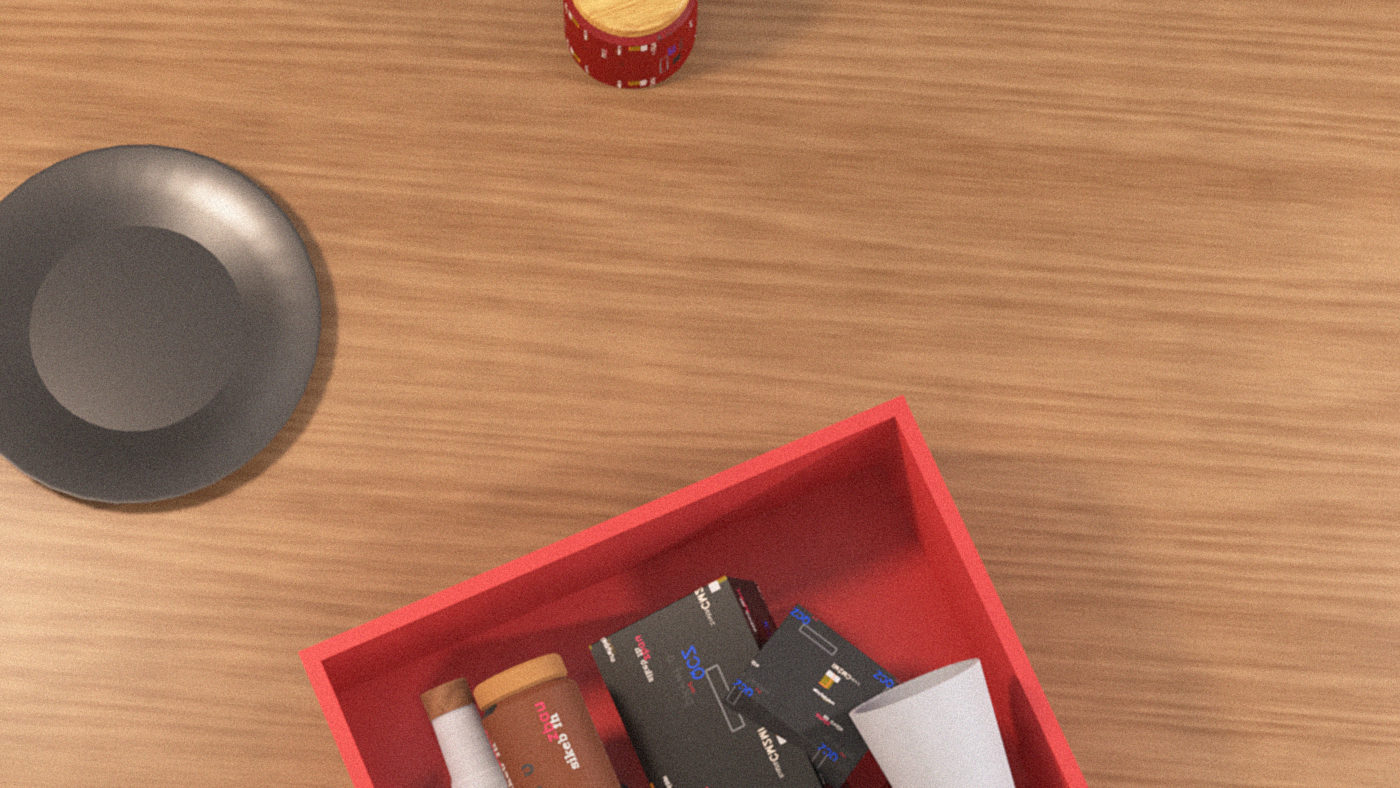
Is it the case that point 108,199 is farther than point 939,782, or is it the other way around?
point 108,199

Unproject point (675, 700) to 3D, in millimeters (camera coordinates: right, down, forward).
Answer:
(-15, 188, 2123)

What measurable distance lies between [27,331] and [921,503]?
23.25 inches

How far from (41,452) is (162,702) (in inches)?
7.05

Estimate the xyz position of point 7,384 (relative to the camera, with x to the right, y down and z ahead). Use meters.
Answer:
(-0.446, -0.006, 2.232)

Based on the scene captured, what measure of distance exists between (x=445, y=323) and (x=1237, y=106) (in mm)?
546

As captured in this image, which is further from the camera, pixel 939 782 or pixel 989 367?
pixel 989 367

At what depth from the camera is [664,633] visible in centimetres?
212.9

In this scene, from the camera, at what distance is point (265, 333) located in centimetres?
224.7

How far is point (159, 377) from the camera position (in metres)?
2.243

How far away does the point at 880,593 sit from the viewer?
221.6 centimetres

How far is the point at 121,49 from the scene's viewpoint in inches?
90.74

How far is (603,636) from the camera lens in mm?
2205

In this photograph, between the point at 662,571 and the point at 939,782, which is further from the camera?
the point at 662,571

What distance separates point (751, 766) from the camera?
2.103 metres

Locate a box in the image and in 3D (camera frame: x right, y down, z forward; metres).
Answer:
(811, 692), at (0.067, 0.181, 2.099)

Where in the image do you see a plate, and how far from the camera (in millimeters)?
(148, 323), 2252 millimeters

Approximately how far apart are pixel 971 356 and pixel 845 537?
148 millimetres

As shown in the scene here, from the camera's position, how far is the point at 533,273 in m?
2.270
